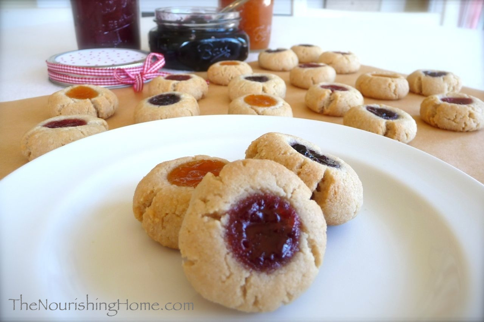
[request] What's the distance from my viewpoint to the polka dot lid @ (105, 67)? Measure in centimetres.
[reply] approximately 33 cm
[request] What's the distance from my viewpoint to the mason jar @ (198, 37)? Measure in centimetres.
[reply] approximately 37 cm
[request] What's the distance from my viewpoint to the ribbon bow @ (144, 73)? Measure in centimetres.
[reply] approximately 35 cm
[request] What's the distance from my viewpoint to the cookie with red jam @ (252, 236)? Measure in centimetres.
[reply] approximately 17 cm
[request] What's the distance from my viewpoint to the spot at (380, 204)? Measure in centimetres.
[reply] approximately 21 cm
